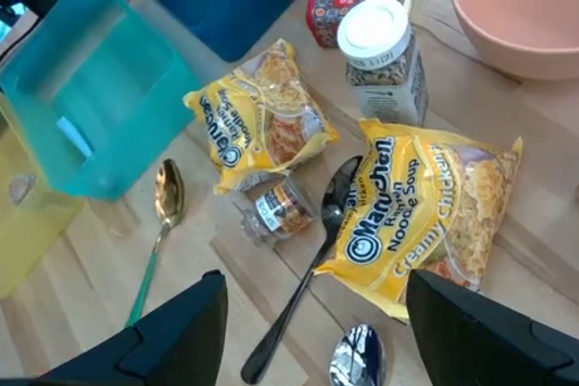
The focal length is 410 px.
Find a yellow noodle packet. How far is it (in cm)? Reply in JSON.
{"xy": [433, 177], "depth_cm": 26.0}
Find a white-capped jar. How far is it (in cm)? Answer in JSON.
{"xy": [378, 43], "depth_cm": 24.7}
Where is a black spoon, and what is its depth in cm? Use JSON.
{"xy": [333, 205], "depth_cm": 32.3}
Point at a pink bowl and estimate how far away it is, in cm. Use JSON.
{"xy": [548, 39], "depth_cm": 30.5}
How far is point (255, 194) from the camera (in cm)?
38.3
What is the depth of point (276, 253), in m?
0.358
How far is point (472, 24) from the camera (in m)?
0.259
